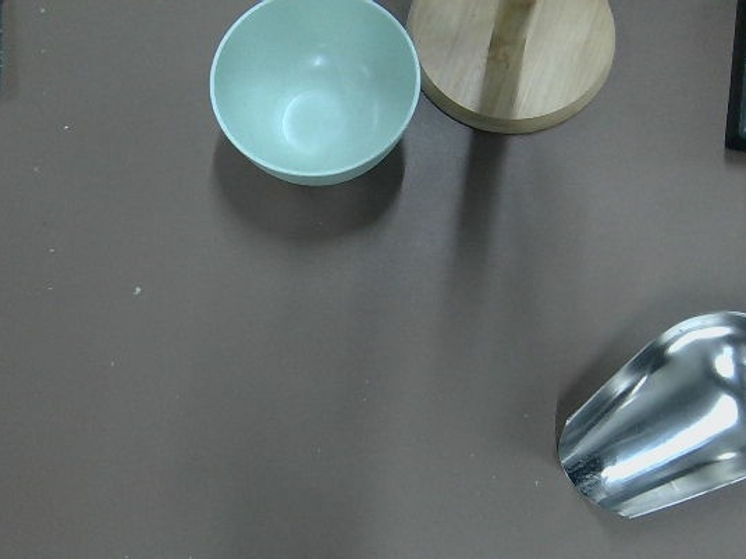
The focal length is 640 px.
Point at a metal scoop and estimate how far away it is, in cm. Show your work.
Location: (699, 413)
Edge pixels: (659, 337), (715, 488)
Apparent span = √((715 − 659)² + (488 − 337)²) = 161 px
Real span ≈ 9.4 cm
Distance = focal length × real span ÷ apparent span = 640 × 9.4 ÷ 161 = 37.4 cm
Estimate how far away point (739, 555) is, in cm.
39.8
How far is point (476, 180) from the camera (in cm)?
45.4
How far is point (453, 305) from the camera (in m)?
0.436
